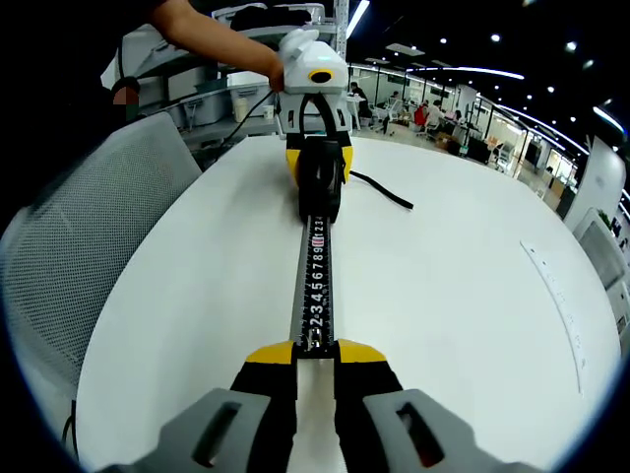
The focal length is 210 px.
| real distance the strap @ [380, 188] to pixel [366, 84] | 628.1 cm |
| the tape measure case @ [320, 188] depth (from camera) | 20.2 cm |
| depth reading for the blade @ [316, 286] | 15.5 cm |
| depth to the strap @ [380, 188] | 29.6 cm |
| viewer distance to pixel [309, 352] | 11.5 cm |
| pixel [363, 117] range from camera | 374.5 cm |
| the tape measure case @ [320, 188] to pixel [353, 279] dist | 9.3 cm |
| estimated depth of pixel [366, 84] | 455.7 cm |
